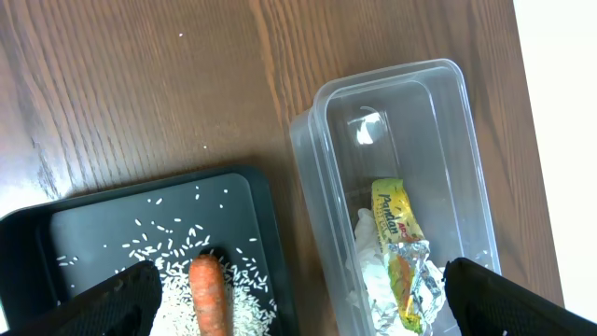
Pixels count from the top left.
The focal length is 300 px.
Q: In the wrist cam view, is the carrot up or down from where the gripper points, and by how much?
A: In the gripper frame, the vertical correction needed to align with the carrot is 120 mm down.
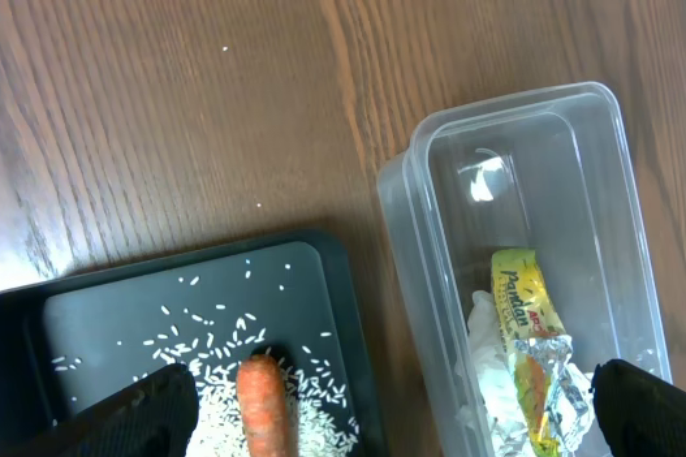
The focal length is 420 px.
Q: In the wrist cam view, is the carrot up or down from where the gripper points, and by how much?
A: In the gripper frame, the vertical correction needed to align with the carrot is 120 mm down.
